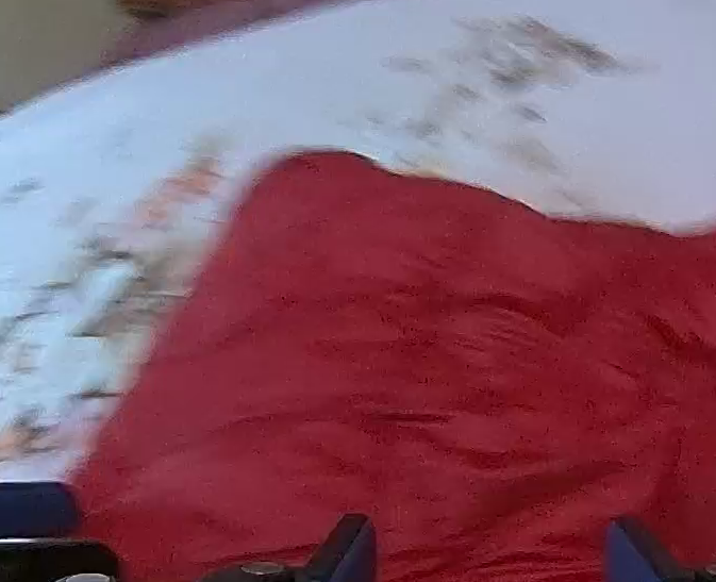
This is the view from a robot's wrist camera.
- Euclidean the point at 464,166–the point at 661,25 (centimeters): 18.5
- additional distance the point at 264,107 beyond the point at 661,25 (centimeters): 13.7
- depth at the point at 464,166 (centimeters): 45.5
